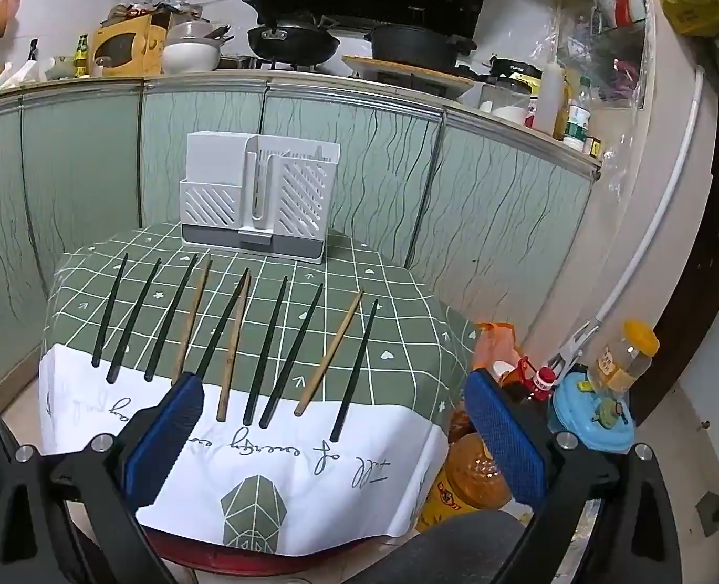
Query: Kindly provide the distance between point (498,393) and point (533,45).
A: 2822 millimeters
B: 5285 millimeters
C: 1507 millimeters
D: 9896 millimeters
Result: C
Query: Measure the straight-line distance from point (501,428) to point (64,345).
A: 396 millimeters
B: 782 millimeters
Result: A
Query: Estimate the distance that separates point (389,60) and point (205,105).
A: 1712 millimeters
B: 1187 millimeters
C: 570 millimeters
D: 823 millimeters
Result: C
